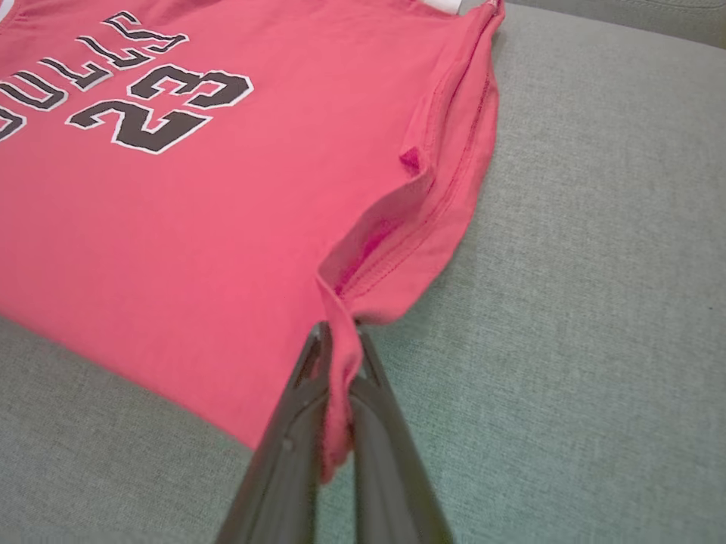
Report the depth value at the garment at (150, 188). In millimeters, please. The depth is 189mm.
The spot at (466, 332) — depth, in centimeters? Maybe 18.4cm.
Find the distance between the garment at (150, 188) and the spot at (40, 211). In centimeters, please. Estimated: 5.5cm.
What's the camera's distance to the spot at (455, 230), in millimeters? Estimated at 191mm.
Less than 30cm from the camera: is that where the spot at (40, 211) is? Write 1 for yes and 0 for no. 1
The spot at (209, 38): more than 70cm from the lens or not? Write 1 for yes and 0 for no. 0
